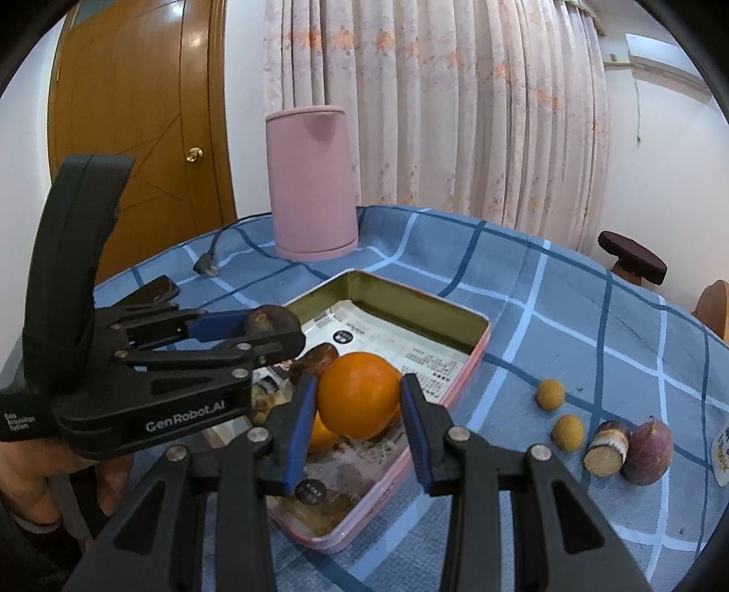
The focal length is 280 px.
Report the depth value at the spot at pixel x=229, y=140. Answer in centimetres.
Estimated at 82.5 centimetres.
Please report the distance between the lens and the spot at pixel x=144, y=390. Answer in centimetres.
7.3 centimetres, roughly.
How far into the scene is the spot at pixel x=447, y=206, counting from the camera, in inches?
The depth is 46.2 inches.
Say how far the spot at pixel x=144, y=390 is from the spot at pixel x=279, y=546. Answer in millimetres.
113 millimetres or so.
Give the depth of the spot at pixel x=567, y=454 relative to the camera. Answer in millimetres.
I'd say 140 millimetres.
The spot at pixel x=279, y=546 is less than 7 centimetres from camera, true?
No
